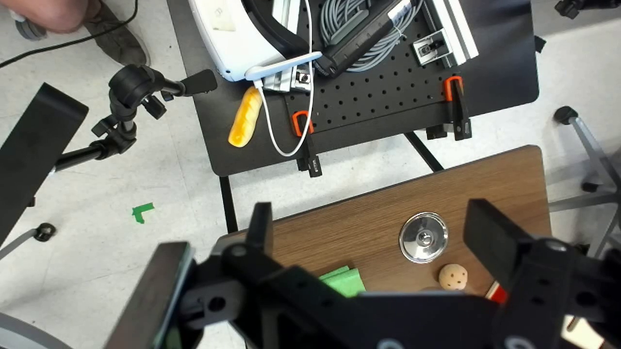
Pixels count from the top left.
### For this photo, is the spot at (x=69, y=249) or the table at (x=349, y=233) closer to the camera?
the table at (x=349, y=233)

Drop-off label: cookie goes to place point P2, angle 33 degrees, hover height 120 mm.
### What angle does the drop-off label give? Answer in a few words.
33 degrees

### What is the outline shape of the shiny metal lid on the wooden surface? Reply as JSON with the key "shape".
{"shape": "round"}

### please estimate depth for the towel at (x=346, y=282)
Use mm.
~641 mm

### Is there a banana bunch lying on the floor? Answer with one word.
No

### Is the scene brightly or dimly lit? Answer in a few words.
Brightly lit

